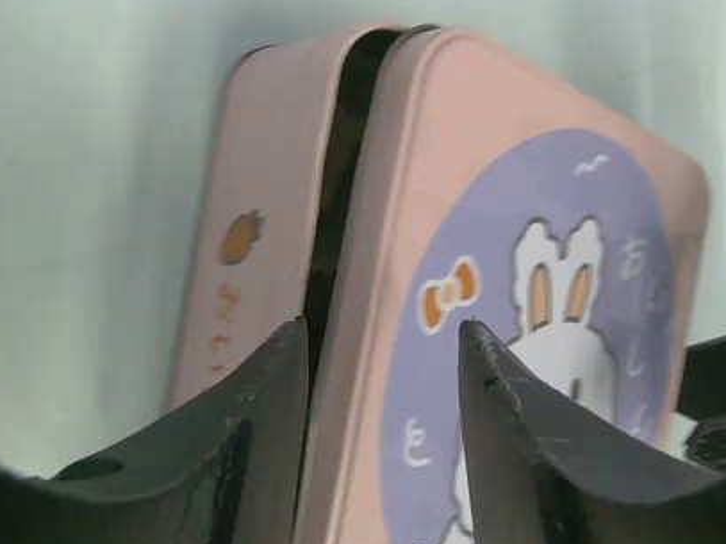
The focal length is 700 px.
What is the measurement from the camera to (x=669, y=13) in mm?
354

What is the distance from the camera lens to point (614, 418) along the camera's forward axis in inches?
10.03

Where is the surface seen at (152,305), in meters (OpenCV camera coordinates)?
(-0.061, 0.010, 0.205)

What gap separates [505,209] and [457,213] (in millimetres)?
21

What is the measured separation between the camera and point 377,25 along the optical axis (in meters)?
0.176

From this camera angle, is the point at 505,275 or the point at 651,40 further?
the point at 651,40

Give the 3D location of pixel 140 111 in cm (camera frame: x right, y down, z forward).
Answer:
(-6.2, -4.5, 19.6)

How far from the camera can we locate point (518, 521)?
8.0 cm

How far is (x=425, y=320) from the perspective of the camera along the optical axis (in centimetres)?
18.5

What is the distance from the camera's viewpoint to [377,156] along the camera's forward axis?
17.4 cm

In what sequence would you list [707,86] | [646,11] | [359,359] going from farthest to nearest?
[707,86] → [646,11] → [359,359]

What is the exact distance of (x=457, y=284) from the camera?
19.0cm

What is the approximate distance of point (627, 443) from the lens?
0.282ft

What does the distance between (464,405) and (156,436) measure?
2.40 inches

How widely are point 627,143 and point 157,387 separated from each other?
17.3 cm

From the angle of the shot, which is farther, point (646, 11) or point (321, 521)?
point (646, 11)

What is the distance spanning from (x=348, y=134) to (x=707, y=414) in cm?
22.1

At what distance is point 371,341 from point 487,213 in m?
0.052

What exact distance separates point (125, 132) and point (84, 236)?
3.1 centimetres

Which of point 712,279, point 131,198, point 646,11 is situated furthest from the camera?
point 712,279

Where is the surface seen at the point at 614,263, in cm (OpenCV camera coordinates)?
(8.9, -0.3, 24.2)

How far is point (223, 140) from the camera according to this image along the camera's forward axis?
0.688 feet

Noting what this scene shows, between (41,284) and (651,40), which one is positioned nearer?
(41,284)
